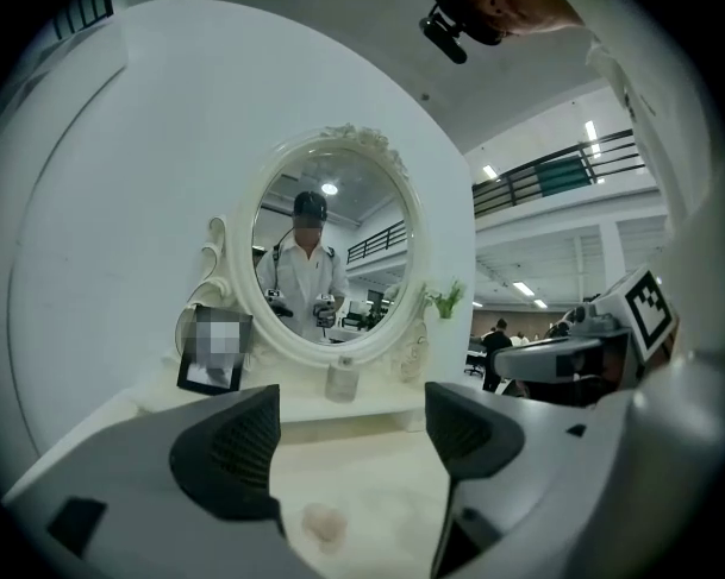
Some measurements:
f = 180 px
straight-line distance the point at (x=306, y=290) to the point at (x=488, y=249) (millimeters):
3137
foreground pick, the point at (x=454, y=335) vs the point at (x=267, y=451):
point at (x=267, y=451)
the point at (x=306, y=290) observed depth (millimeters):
424
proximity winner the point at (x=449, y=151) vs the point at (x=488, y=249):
point at (x=449, y=151)
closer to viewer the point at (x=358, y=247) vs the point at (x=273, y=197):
point at (x=273, y=197)
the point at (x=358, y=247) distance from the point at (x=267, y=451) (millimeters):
486
